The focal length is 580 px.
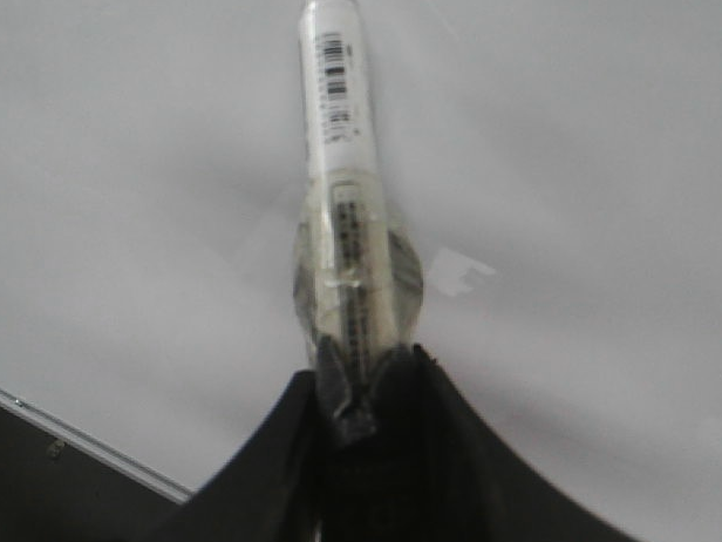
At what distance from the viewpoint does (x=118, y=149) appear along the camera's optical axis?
20.6cm

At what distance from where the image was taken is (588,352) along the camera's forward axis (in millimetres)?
178

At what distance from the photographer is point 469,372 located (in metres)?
0.201

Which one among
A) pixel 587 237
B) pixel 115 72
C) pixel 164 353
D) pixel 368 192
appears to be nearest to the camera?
pixel 368 192

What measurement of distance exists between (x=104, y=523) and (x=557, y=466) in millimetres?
978

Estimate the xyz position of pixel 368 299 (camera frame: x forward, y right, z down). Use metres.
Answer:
(0.106, 0.001, 0.005)

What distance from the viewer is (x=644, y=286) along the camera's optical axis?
6.33 inches

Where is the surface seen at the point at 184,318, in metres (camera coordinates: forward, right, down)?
(0.239, -0.073, 0.020)

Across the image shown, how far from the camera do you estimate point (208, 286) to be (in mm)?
222

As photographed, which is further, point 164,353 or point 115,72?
point 164,353

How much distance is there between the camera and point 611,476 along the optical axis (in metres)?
0.197

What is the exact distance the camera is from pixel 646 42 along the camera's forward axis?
0.132m

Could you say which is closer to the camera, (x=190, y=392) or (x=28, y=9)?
(x=28, y=9)

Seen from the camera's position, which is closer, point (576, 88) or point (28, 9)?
point (576, 88)

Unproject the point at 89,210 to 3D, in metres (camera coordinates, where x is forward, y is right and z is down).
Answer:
(0.227, -0.106, -0.024)

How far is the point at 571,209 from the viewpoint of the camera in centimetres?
15.9

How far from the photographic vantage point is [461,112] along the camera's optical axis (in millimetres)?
157

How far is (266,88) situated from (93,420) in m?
0.242

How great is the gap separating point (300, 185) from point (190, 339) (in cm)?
9.9

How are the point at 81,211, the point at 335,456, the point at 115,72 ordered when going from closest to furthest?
1. the point at 335,456
2. the point at 115,72
3. the point at 81,211

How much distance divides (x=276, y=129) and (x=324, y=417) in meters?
0.106

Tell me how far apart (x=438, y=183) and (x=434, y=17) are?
0.046 meters

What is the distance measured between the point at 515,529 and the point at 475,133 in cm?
11.7
